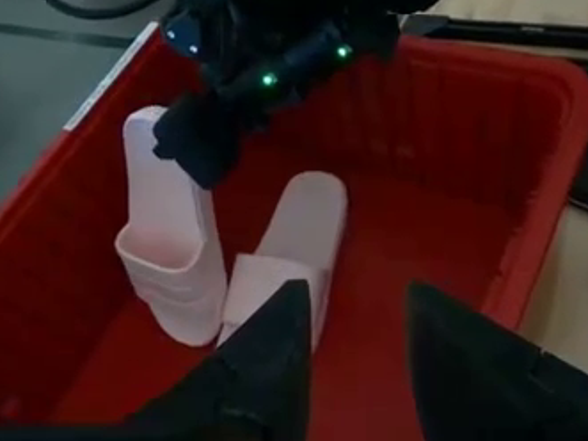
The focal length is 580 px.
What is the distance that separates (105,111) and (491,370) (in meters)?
0.532

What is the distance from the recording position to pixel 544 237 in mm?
365

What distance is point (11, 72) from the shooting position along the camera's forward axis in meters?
2.926

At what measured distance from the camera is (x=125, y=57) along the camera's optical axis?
0.571m

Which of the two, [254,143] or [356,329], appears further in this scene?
[254,143]

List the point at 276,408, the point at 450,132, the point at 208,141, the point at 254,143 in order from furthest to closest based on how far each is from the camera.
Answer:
the point at 254,143 → the point at 450,132 → the point at 208,141 → the point at 276,408

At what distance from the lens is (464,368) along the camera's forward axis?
0.245 feet

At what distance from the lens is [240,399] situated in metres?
0.063

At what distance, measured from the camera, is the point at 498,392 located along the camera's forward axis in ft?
0.216

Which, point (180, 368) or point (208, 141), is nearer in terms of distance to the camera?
point (208, 141)

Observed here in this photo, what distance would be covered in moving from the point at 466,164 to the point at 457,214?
0.066 meters

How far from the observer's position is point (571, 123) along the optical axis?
1.324 ft

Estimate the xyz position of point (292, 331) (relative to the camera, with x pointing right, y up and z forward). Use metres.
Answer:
(0.000, -0.016, 0.082)

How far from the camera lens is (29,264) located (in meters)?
0.532

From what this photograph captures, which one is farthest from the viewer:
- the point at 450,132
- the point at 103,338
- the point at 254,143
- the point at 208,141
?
the point at 254,143

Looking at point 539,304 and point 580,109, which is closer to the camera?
point 580,109

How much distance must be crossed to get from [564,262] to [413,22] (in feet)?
1.416

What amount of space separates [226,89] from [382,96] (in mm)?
197

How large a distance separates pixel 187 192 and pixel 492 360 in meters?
0.426

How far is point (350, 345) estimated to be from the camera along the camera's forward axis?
1.876ft

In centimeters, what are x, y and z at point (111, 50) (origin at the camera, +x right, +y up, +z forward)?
(-86.5, 80.3, 272.2)

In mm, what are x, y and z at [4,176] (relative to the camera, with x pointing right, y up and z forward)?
(-1229, 185, 2454)

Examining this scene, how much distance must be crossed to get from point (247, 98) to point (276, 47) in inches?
1.66
